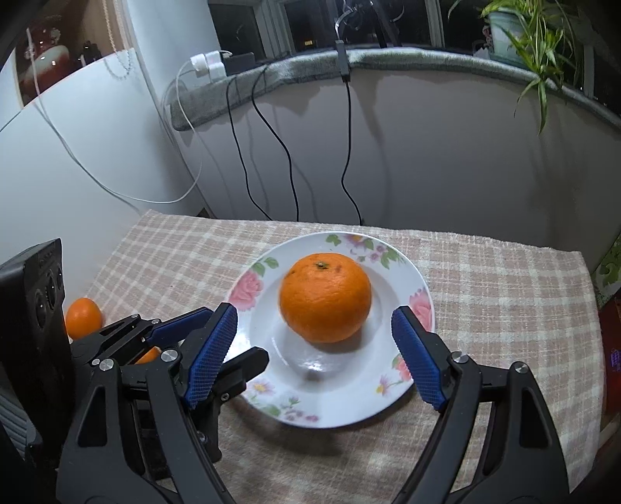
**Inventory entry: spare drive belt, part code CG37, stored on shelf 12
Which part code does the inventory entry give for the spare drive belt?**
CG37

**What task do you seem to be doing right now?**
I seem to be picking up an orange fruit from a plate or placing it there.

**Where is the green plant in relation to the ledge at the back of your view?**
The plant is in a pot by the right side of the ledge, with its leaves hanging down over it.

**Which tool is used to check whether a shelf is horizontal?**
A spirit level

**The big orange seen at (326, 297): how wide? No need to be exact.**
7 cm

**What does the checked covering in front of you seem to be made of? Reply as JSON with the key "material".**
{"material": "fabric"}

